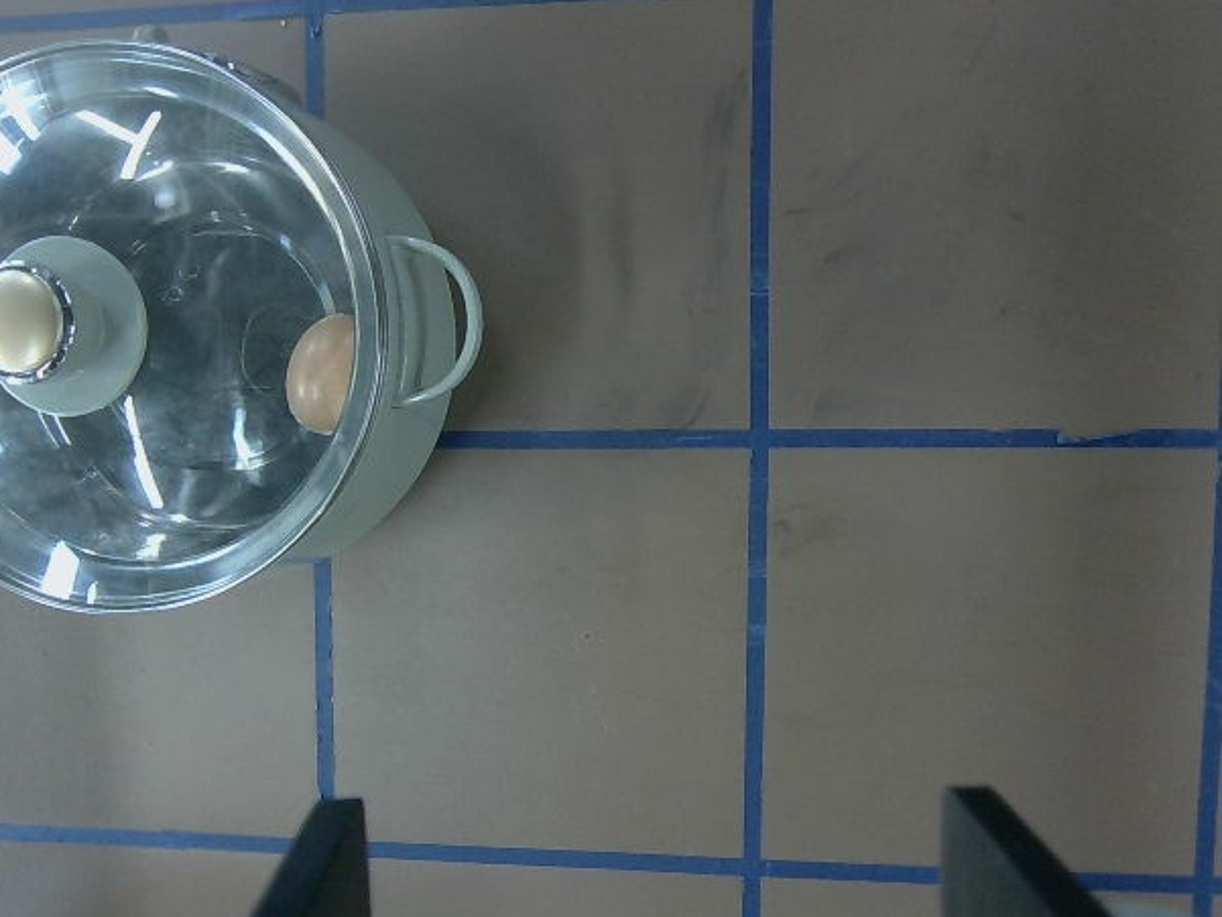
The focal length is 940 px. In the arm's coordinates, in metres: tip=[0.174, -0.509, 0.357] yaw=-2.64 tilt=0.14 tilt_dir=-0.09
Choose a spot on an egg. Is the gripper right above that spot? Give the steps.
Egg: pixel (320, 369)
Where the gripper would land: (674, 559)
Error right in the picture ≈ -0.164 m
Error up in the picture ≈ 0.102 m
Picture right, in the arm's axes = (cos(yaw), sin(yaw)) = (cos(-2.64), sin(-2.64)) = (-0.877, -0.481)
Picture up, in the arm's axes = (-sin(yaw), cos(yaw)) = (0.481, -0.877)
Move = error right × picture right + error up × picture up = -0.164 × (-0.877, -0.481) + 0.102 × (0.481, -0.877) = (0.193, -0.011) m
New position = tip + move = (0.174, -0.509) + (0.193, -0.011) = (0.367, -0.520) m
Length of the move = √(0.193² + (-0.011)²) = 0.193 m
Lined up (within 0.02 m)? 0.193 ≥ 0.02, so no
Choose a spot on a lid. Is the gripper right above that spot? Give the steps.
Lid: pixel (139, 232)
Where the gripper would land: (674, 559)
Error right in the picture ≈ -0.268 m
Error up in the picture ≈ 0.175 m
Picture right, in the arm's axes = (cos(yaw), sin(yaw)) = (cos(-2.64), sin(-2.64)) = (-0.877, -0.481)
Picture up, in the arm's axes = (-sin(yaw), cos(yaw)) = (0.481, -0.877)
Move = error right × picture right + error up × picture up = -0.268 × (-0.877, -0.481) + 0.175 × (0.481, -0.877) = (0.319, -0.025) m
New position = tip + move = (0.174, -0.509) + (0.319, -0.025) = (0.493, -0.534) m
Length of the move = √(0.319² + (-0.025)²) = 0.320 m
Lined up (within 0.02 m)? 0.320 ≥ 0.02, so no
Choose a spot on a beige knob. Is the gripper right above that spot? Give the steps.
Beige knob: pixel (13, 312)
Where the gripper would land: (674, 559)
Error right in the picture ≈ -0.234 m
Error up in the picture ≈ 0.114 m
Picture right, in the arm's axes = (cos(yaw), sin(yaw)) = (cos(-2.64), sin(-2.64)) = (-0.877, -0.481)
Picture up, in the arm's axes = (-sin(yaw), cos(yaw)) = (0.481, -0.877)
Move = error right × picture right + error up × picture up = -0.234 × (-0.877, -0.481) + 0.114 × (0.481, -0.877) = (0.260, 0.013) m
New position = tip + move = (0.174, -0.509) + (0.260, 0.013) = (0.434, -0.496) m
Length of the move = √(0.260² + 0.013²) = 0.260 m
Lined up (within 0.02 m)? 0.260 ≥ 0.02, so no
